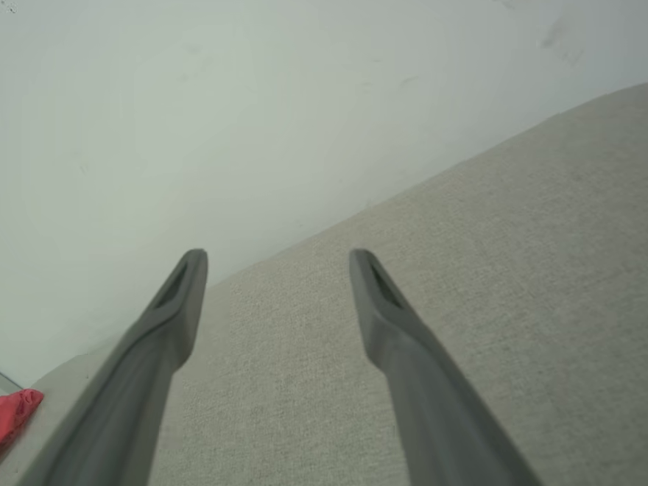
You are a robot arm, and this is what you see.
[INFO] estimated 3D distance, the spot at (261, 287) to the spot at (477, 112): 0.441 meters
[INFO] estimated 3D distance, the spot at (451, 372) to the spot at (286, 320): 0.285 meters
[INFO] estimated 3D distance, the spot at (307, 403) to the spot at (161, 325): 0.209 meters
